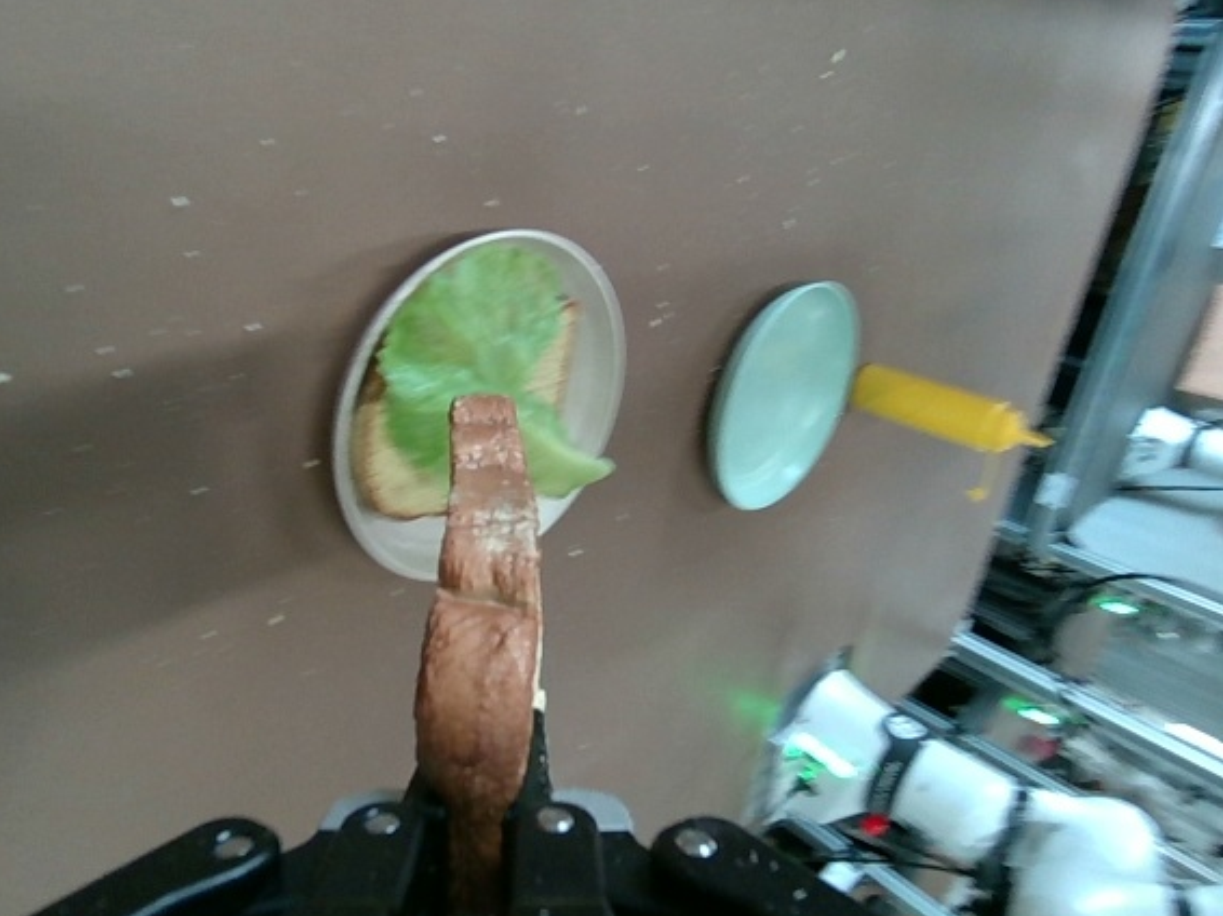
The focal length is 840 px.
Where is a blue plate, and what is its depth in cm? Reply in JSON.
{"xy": [789, 370], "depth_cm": 72.3}
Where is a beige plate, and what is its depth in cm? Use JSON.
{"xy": [400, 547], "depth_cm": 45.9}
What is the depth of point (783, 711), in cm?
105.1
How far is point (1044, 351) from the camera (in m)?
1.343
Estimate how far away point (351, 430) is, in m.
0.402
